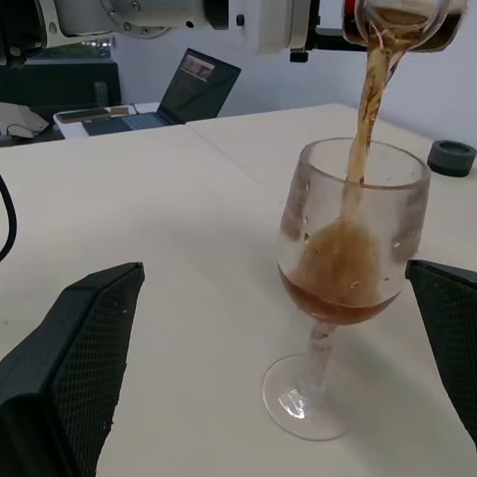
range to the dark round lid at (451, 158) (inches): 22.8
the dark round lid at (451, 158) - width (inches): 2.4
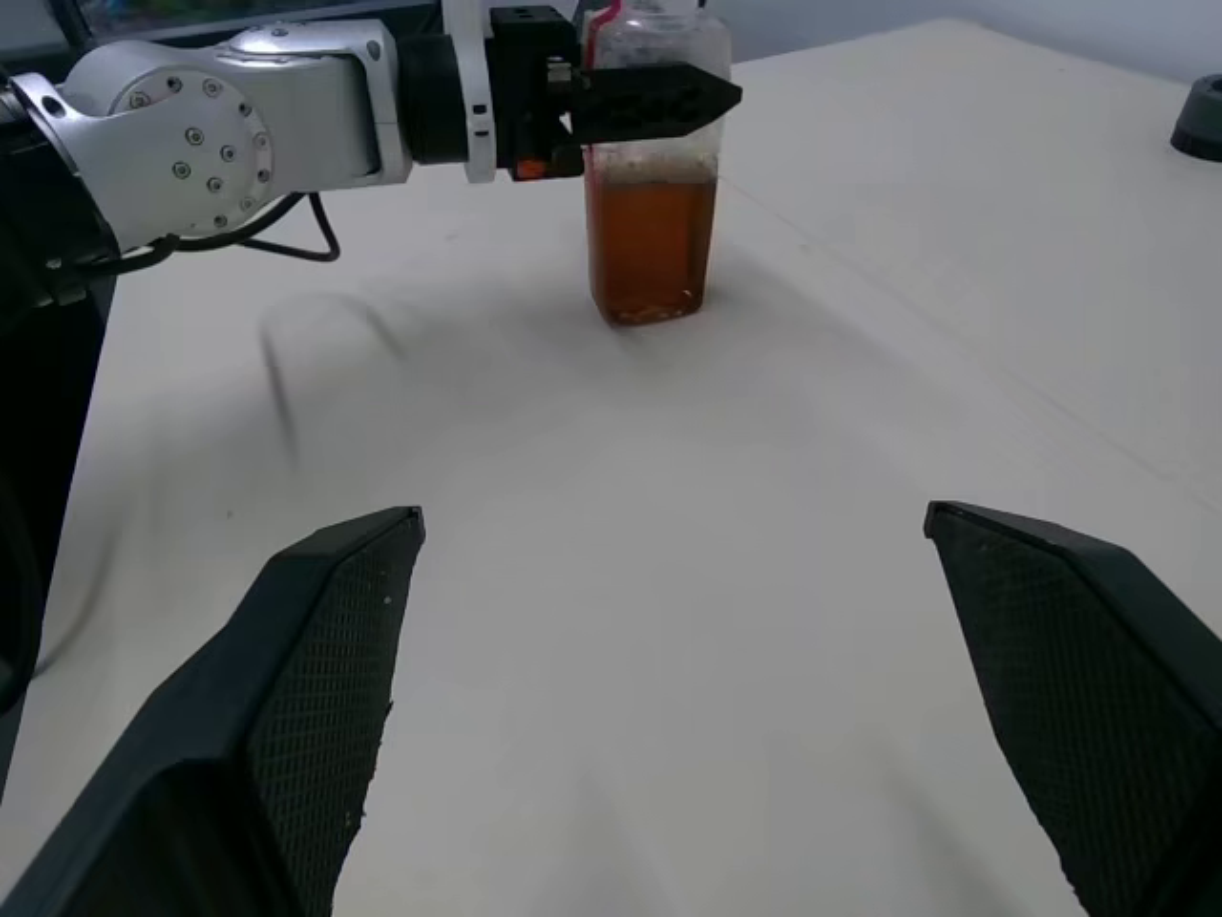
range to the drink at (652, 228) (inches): 13.8
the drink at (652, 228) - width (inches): 2.3
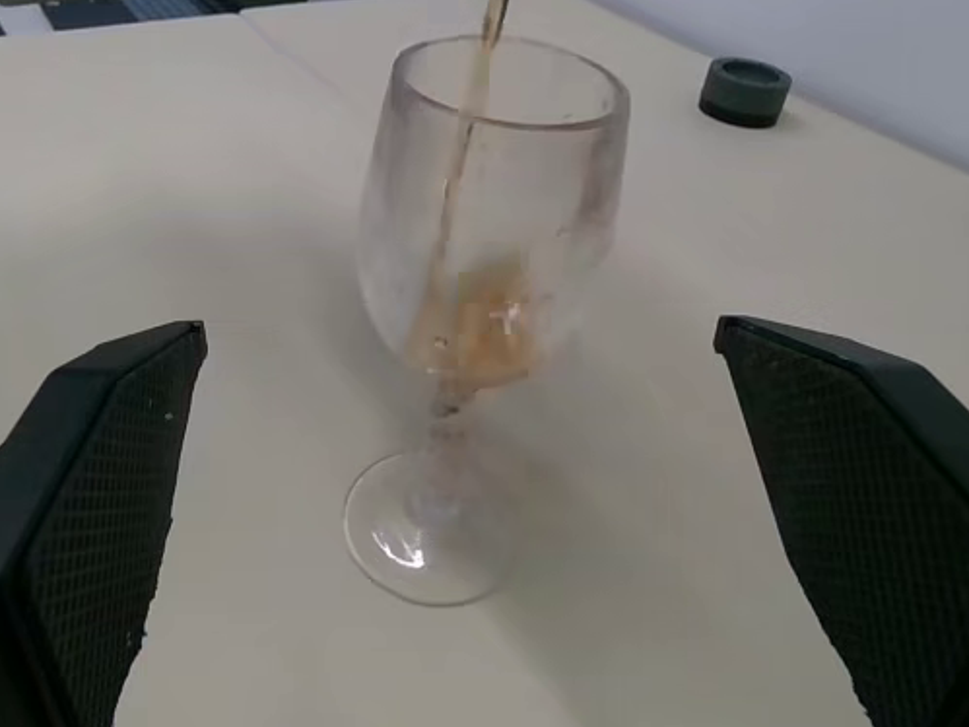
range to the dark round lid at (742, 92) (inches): 23.3
